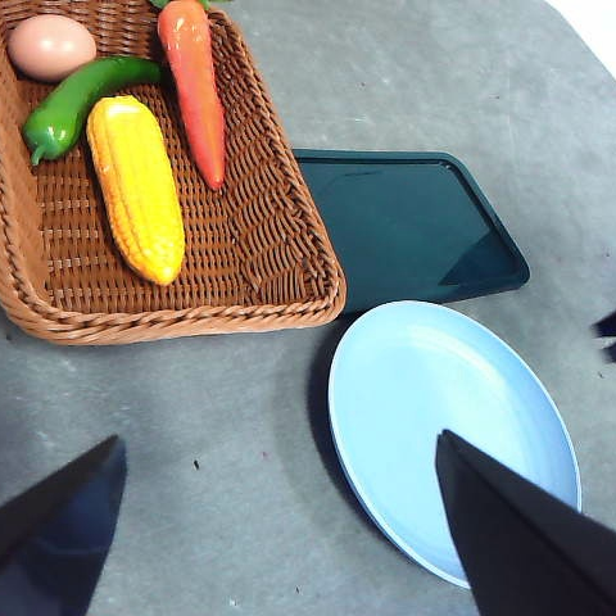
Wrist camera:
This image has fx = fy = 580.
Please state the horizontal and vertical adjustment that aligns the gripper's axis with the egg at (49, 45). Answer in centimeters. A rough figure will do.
Aligning the claw with the egg at (49, 45) in the gripper's own frame takes 16 cm to the left and 10 cm up.

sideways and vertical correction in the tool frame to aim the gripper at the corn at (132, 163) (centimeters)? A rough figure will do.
The in-plane displacement from the gripper axis to the corn at (132, 163) amounts to 9 cm to the left and 3 cm up.

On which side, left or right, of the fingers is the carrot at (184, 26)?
I'd say left.

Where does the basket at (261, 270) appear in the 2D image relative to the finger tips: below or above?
The basket at (261, 270) appears above the finger tips in the 2D image.

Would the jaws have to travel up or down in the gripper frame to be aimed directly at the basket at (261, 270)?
In gripper coordinates, pointing straight at the basket at (261, 270) requires the gripper to move down.

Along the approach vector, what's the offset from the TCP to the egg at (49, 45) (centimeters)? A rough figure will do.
Still 33 cm.

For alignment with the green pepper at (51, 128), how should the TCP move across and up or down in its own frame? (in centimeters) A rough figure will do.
The gripper should go 14 cm to the left and 5 cm up.

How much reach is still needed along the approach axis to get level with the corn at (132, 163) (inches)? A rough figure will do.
About 10 in along the axis.

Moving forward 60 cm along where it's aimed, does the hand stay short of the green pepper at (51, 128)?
No.

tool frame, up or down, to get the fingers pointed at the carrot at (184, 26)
To aim directly at the carrot at (184, 26), the end effector must shift, in its own frame, up.

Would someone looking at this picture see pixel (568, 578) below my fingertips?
Yes.

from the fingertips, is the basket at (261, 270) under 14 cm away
No.

